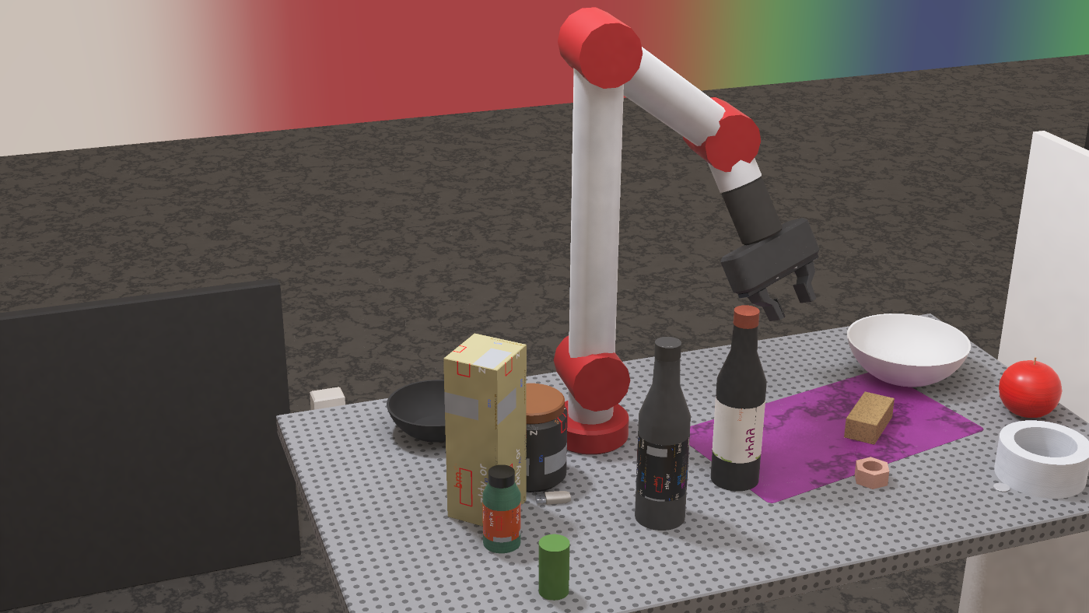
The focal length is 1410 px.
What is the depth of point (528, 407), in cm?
169.7
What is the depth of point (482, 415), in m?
1.596
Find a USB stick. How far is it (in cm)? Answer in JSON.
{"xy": [554, 497], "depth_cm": 170.0}
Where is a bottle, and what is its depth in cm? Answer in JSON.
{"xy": [663, 443], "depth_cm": 160.6}
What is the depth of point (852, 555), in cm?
160.9
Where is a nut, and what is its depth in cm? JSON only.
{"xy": [871, 473], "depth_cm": 173.5}
